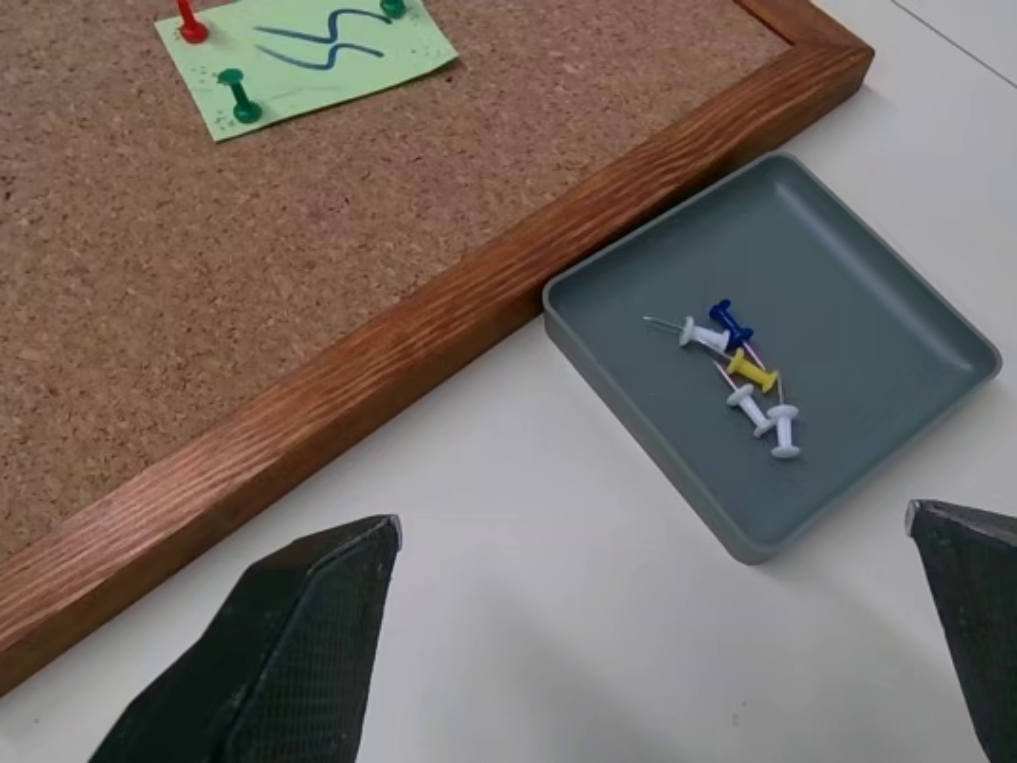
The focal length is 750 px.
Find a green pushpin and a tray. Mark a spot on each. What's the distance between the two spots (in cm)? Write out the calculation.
Green pushpin: pixel (238, 90), depth ≈ 20.7 cm
Tray: pixel (881, 314), depth ≈ 21.3 cm
Difference in the image plane ≈ 19.1 cm
Depth difference = 21.3 - 20.7 = 0.6 cm
Distance = √(difference in the image plane² + depth difference²) = √(19.1² + 0.6²) = 19.1 cm
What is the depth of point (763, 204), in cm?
22.3
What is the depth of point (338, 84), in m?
0.220
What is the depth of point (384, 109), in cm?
21.8
